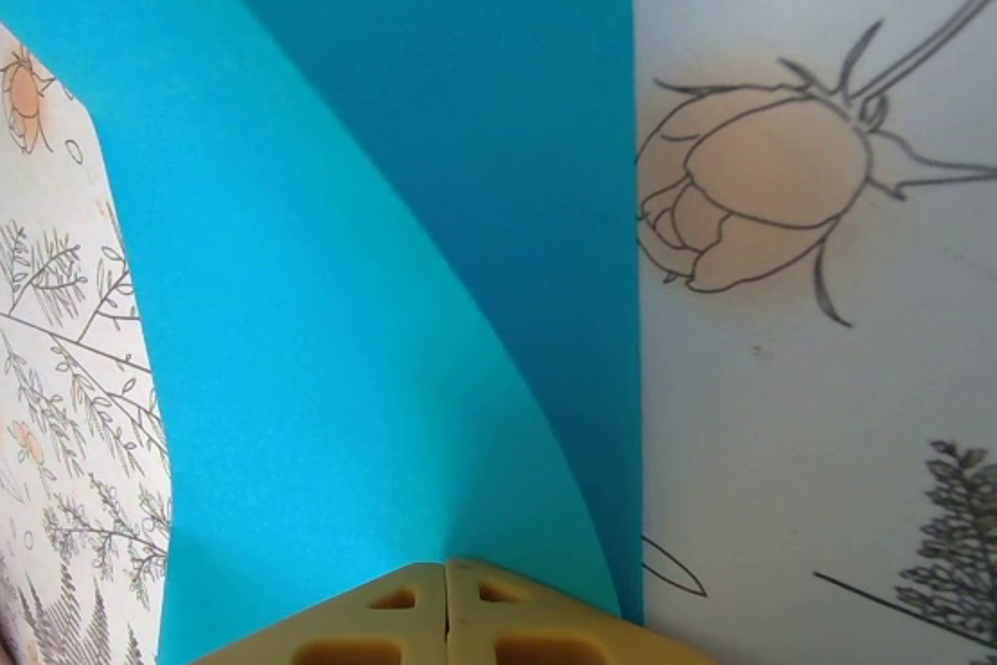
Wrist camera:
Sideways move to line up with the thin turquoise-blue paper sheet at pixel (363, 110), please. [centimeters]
Left 1.0 cm.
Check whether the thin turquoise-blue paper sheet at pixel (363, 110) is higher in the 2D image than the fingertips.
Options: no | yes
yes
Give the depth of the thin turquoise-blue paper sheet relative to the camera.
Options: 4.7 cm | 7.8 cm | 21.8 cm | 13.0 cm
7.8 cm
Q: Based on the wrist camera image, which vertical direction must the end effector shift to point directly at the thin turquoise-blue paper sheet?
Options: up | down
up
